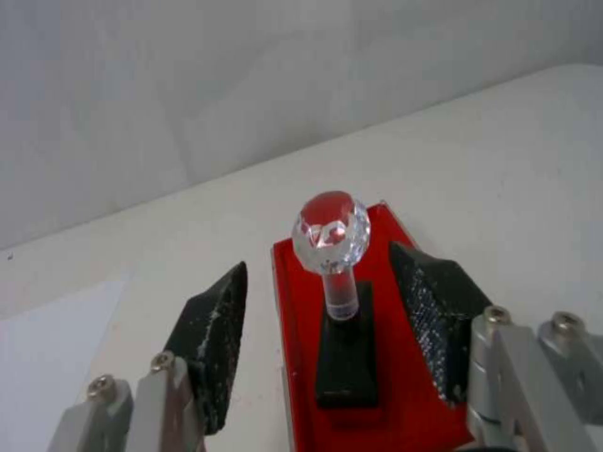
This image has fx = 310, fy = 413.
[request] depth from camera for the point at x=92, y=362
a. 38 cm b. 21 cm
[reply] b. 21 cm
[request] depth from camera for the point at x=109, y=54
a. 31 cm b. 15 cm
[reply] a. 31 cm
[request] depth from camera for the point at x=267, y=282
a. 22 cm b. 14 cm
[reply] a. 22 cm
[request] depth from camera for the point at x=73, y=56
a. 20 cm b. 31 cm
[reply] b. 31 cm
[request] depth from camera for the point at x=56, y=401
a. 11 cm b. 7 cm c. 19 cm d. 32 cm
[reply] c. 19 cm
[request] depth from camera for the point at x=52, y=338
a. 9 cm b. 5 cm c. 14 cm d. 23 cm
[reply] d. 23 cm
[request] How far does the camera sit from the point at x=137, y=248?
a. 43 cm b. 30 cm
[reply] b. 30 cm
